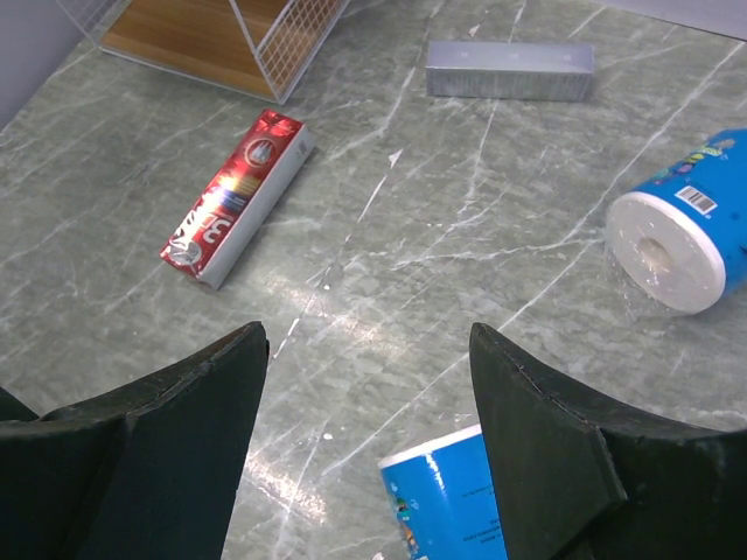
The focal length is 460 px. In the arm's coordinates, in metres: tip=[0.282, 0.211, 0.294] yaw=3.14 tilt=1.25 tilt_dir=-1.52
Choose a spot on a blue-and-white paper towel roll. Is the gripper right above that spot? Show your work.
Blue-and-white paper towel roll: pixel (439, 483)
Where the gripper would land: (427, 410)
Error right in the picture ≈ 0.014 m
Error up in the picture ≈ -0.055 m
Picture right, in the arm's axes = (cos(yaw), sin(yaw)) = (cos(3.14), sin(3.14)) = (-1.000, 0.002)
Picture up, in the arm's axes = (-sin(yaw), cos(yaw)) = (-0.002, -1.000)
Move = error right * picture right + error up * picture up = 0.014 * (-1.000, 0.002) + (-0.055) * (-0.002, -1.000) = (-0.014, 0.055) m
New position = tip + move = (0.282, 0.211) + (-0.014, 0.055) = (0.268, 0.266) m
Length of the move = sqrt((-0.014)^2 + 0.055^2) = 0.057 m
Lined up (within 0.02 m)? 0.057 >= 0.02, so no
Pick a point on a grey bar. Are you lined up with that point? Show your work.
Grey bar: pixel (462, 69)
Where the gripper would land: (427, 410)
Error right in the picture ≈ 0.051 m
Error up in the picture ≈ 0.339 m
Picture right, in the arm's axes = (cos(yaw), sin(yaw)) = (cos(3.14), sin(3.14)) = (-1.000, 0.002)
Picture up, in the arm's axes = (-sin(yaw), cos(yaw)) = (-0.002, -1.000)
Move = error right * picture right + error up * picture up = 0.051 * (-1.000, 0.002) + 0.339 * (-0.002, -1.000) = (-0.052, -0.339) m
New position = tip + move = (0.282, 0.211) + (-0.052, -0.339) = (0.230, -0.128) m
Length of the move = sqrt((-0.052)^2 + (-0.339)^2) = 0.343 m
Lined up (within 0.02 m)? 0.343 >= 0.02, so no
